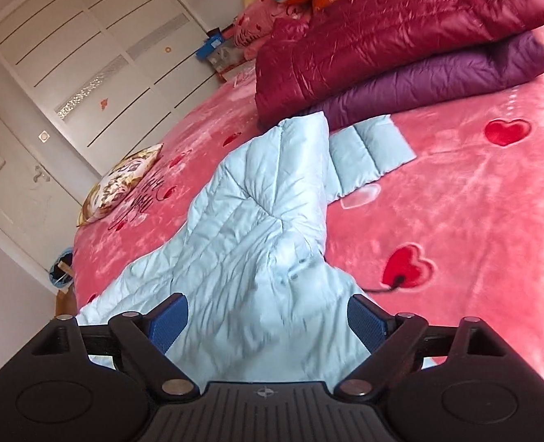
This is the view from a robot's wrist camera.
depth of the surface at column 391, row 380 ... 0.06 metres.
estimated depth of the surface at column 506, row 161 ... 0.17 metres.
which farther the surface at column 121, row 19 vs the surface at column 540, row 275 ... The surface at column 121, row 19.
